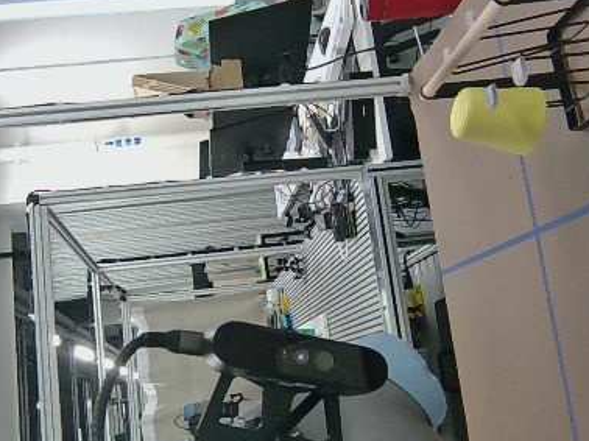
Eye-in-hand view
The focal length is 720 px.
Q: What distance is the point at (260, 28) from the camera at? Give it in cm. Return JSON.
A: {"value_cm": 222}
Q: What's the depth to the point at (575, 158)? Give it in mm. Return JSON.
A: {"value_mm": 906}
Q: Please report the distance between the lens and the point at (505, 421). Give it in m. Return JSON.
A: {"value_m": 1.18}
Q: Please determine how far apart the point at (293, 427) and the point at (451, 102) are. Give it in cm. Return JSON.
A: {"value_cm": 100}
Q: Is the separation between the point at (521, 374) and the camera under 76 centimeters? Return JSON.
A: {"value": false}
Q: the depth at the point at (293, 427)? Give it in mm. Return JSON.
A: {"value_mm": 367}
